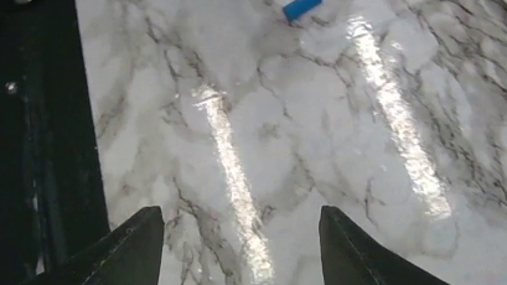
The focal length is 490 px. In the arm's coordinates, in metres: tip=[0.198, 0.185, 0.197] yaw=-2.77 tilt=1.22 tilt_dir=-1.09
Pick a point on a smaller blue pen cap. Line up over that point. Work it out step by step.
Smaller blue pen cap: at (310, 0)
Going straight down, the gripper lands at: (334, 274)
Error right in the image ≈ -0.003 m
Error up in the image ≈ 0.203 m
Image right, in the arm's axes = (cos(yaw), sin(yaw)) = (cos(-2.77), sin(-2.77)) = (-0.932, -0.363)
Image up, in the arm's axes = (-sin(yaw), cos(yaw)) = (0.363, -0.932)
Move = error right × image right + error up × image up = -0.003 × (-0.932, -0.363) + 0.203 × (0.363, -0.932) = (0.076, -0.188) m
New position = tip + move = (0.198, 0.185) + (0.076, -0.188) = (0.274, -0.003) m
Length of the move = √(0.076² + (-0.188)²) = 0.203 m
Lined up already (within 0.02 m)? 0.203 ≥ 0.02, so no
